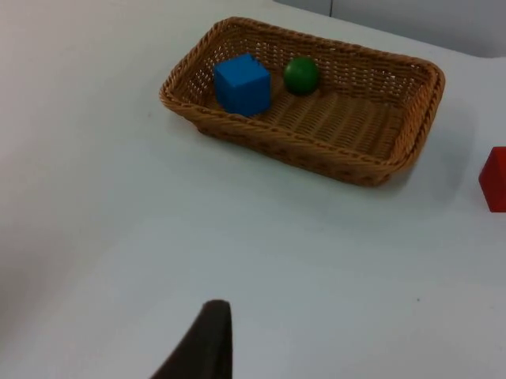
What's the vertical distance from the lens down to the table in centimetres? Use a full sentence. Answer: The camera is 38.3 cm above the table.
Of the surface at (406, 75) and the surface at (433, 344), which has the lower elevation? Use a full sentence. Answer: Of the surface at (406, 75) and the surface at (433, 344), the surface at (433, 344) is lower.
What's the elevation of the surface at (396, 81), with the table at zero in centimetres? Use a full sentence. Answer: Measured up from the table, the surface at (396, 81) is at 4.0 cm.
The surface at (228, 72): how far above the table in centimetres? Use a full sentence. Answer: Measured up from the table, the surface at (228, 72) is at 6.7 cm.
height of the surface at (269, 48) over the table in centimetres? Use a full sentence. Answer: Relative to the table, the height of the surface at (269, 48) is 4.3 cm.
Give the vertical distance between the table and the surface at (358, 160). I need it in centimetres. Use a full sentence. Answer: Relative to the table, the height of the surface at (358, 160) is 6.1 cm.
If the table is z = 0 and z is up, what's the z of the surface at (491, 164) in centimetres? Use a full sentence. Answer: Relative to the table, the height of the surface at (491, 164) is 3.1 cm.
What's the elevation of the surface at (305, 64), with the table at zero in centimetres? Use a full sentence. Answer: Measured up from the table, the surface at (305, 64) is at 5.0 cm.
